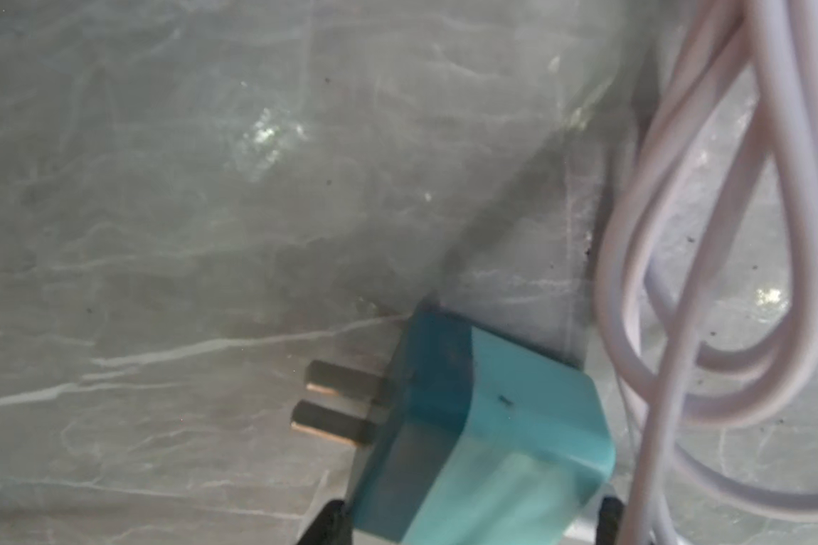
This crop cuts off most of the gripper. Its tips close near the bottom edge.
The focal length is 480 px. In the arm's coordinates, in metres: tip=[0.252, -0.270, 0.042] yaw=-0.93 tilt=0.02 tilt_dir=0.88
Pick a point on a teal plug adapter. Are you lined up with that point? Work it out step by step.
Teal plug adapter: pixel (481, 440)
Where the gripper would land: (478, 523)
Offset right in the image ≈ 0.001 m
Offset up in the image ≈ 0.020 m
Image right, in the arm's axes = (cos(yaw), sin(yaw)) = (cos(-0.93), sin(-0.93)) = (0.598, -0.802)
Image up, in the arm's axes = (-sin(yaw), cos(yaw)) = (0.802, 0.598)
Move = offset right · image right + offset up · image up = 0.001 · (0.598, -0.802) + 0.020 · (0.802, 0.598) = (0.017, 0.011) m
New position = tip + move = (0.252, -0.270) + (0.017, 0.011) = (0.269, -0.259) m
Distance to move = √(0.017² + 0.011²) = 0.02025 m
Lined up (within 0.02 m)? 0.02025 ≥ 0.02, so no
